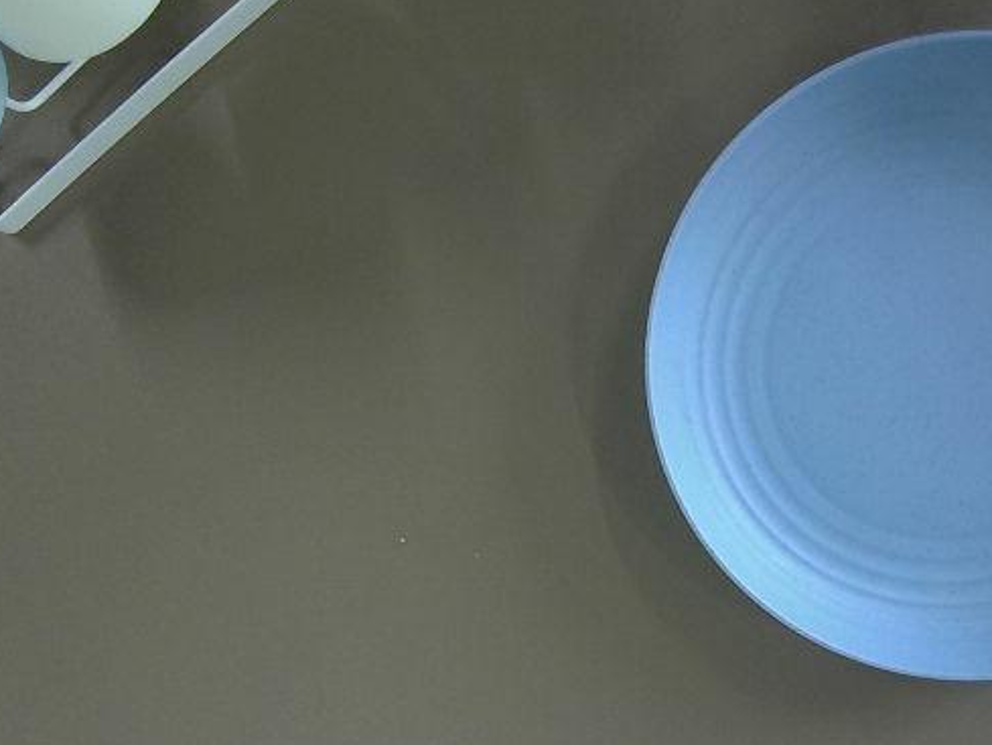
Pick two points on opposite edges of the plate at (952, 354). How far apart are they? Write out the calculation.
Actual size ≈ 22.9 cm
Edges: (940, 33), (940, 679)
Size in pixels = 679 − 33 = 646 px
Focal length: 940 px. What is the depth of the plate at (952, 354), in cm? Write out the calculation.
Depth = focal length × actual size / size in pixels = 940 × 22.9 / 646 = 33.3 cm
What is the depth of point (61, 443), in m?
0.381
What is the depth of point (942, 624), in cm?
35.1
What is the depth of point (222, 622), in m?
0.380
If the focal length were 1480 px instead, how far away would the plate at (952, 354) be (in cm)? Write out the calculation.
Depth = focal length × actual size / size in pixels = 1480 × 22.9 / 646 = 52.5 cm
